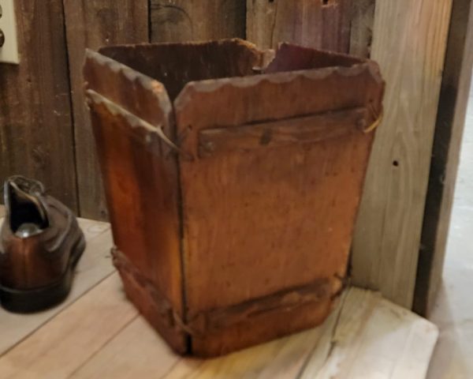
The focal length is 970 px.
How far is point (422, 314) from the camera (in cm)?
115.1
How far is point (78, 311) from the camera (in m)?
1.070
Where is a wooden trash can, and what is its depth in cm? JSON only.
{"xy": [231, 181], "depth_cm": 90.8}
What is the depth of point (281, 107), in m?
0.904
